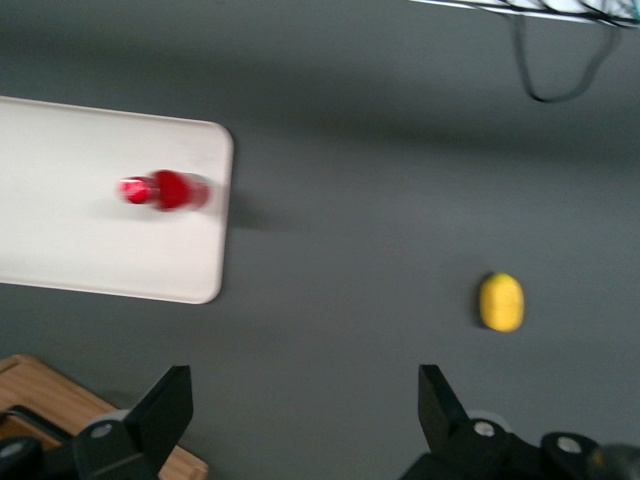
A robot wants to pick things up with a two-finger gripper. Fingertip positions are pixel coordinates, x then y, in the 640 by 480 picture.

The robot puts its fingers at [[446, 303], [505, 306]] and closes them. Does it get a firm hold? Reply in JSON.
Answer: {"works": false, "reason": "finger_hits_object"}

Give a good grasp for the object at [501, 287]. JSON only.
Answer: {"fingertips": [[468, 300], [526, 299]]}

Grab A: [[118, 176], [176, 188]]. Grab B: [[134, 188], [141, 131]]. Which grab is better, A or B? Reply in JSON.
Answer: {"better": "A", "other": "finger_hits_object"}

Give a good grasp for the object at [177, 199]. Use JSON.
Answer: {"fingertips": [[152, 223], [155, 158]]}

